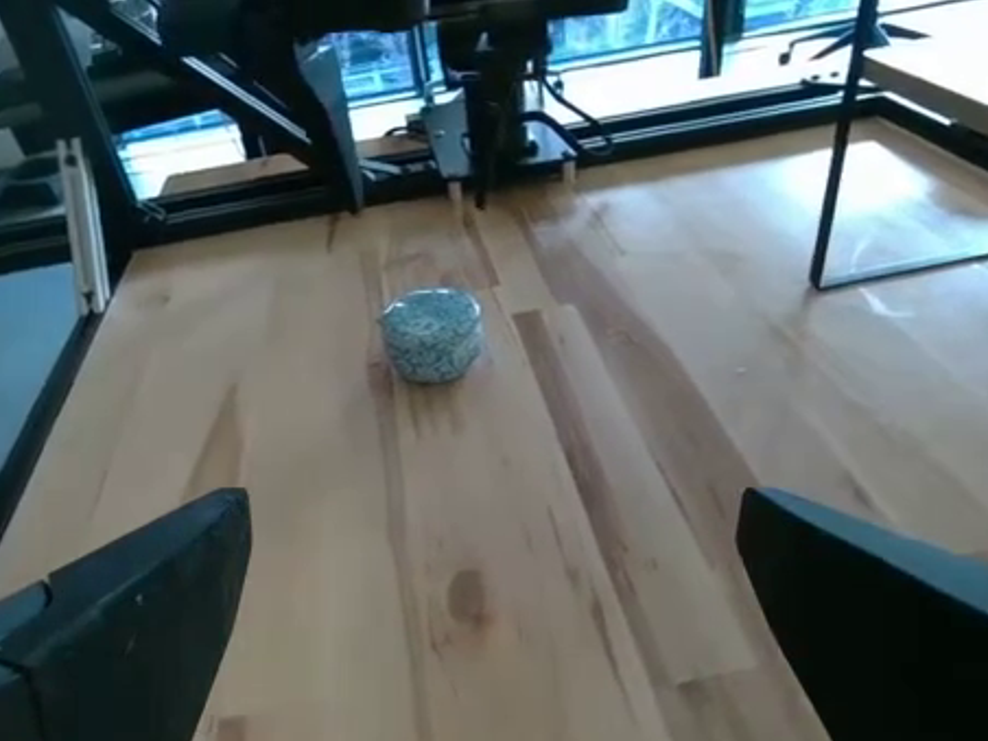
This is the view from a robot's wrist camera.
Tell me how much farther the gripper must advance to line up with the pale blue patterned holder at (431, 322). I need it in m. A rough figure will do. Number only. 0.32
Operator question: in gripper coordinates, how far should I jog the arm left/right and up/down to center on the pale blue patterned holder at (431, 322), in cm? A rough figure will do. left: 2 and down: 5
